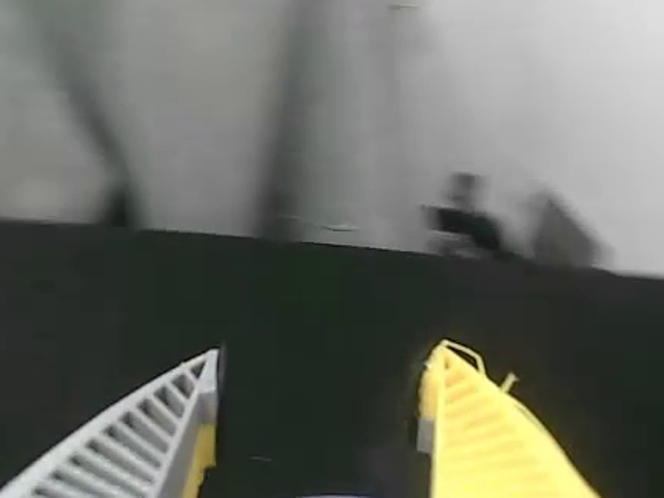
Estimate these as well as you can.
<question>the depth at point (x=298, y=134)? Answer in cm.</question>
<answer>Point (x=298, y=134) sits about 76.9 cm away.</answer>
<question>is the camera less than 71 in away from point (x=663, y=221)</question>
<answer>Yes</answer>
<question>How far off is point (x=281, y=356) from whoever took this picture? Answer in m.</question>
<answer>That's 0.436 m.</answer>
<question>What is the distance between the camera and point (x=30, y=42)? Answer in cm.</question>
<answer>Somewhere near 60.8 cm.</answer>
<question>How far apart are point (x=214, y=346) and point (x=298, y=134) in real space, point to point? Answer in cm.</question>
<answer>Roughly 38.6 cm.</answer>
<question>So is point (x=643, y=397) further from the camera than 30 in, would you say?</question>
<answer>No</answer>
